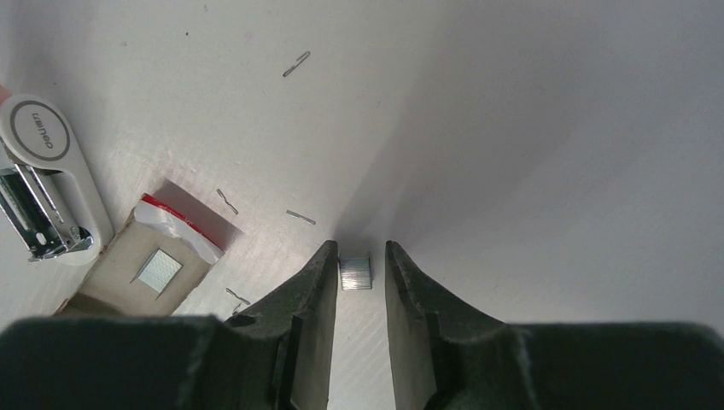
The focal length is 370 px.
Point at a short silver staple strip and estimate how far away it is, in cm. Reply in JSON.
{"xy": [355, 273], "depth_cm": 15.6}
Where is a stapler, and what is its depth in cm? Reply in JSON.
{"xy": [47, 171], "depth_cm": 13.4}
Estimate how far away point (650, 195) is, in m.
0.143
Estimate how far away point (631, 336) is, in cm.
3.3
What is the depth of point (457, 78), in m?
0.131
